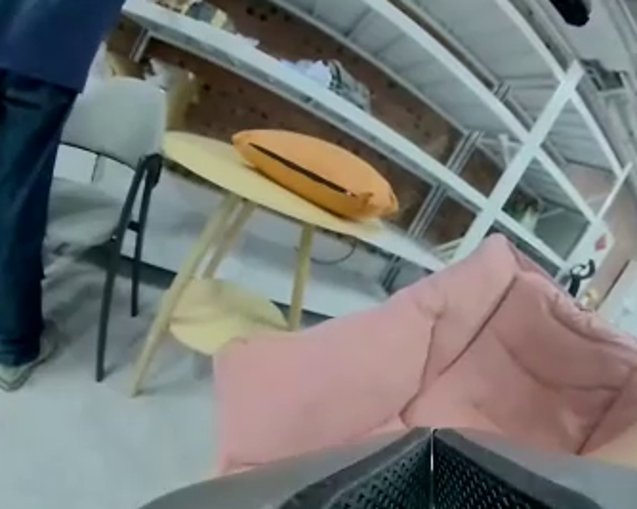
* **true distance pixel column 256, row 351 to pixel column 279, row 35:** 179.8 centimeters
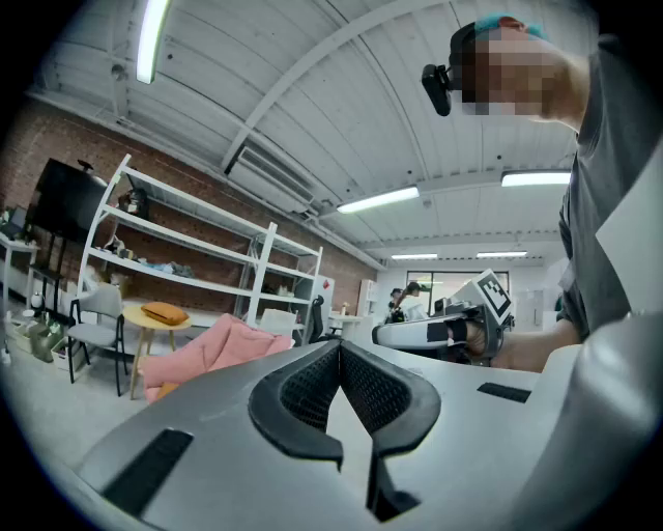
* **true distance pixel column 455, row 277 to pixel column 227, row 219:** 629.8 centimeters
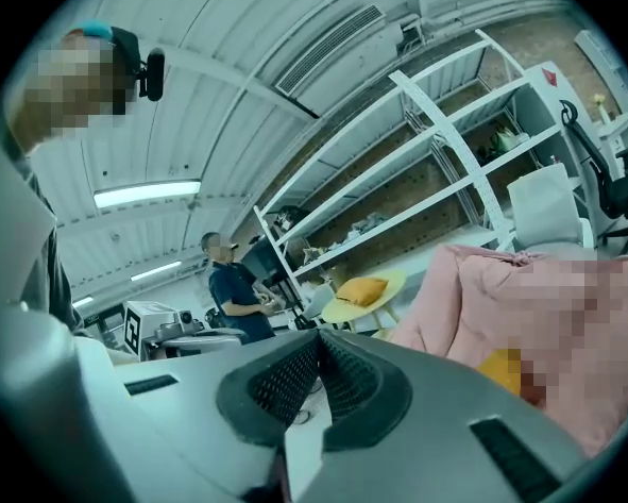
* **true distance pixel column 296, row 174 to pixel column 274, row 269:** 154.0 centimeters
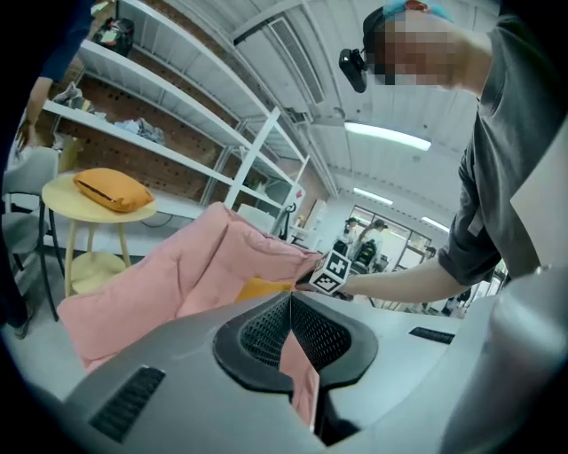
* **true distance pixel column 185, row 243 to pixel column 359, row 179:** 424.8 centimeters
